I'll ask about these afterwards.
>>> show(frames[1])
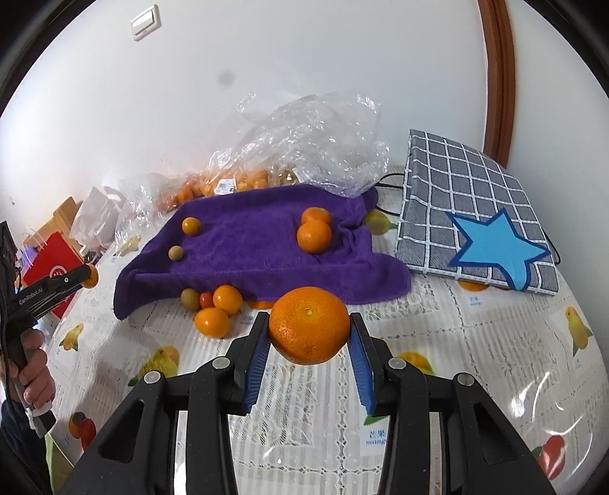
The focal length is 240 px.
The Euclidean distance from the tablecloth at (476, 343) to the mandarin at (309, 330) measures 182mm.
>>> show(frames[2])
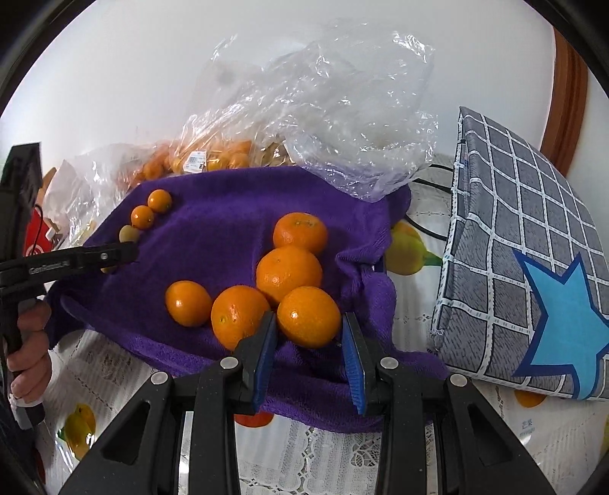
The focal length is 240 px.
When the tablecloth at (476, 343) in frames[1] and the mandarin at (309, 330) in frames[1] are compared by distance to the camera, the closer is the mandarin.
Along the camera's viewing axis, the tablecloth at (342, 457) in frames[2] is 93mm out.
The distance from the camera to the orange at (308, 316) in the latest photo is 108mm.
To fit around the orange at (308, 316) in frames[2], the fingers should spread 30mm.
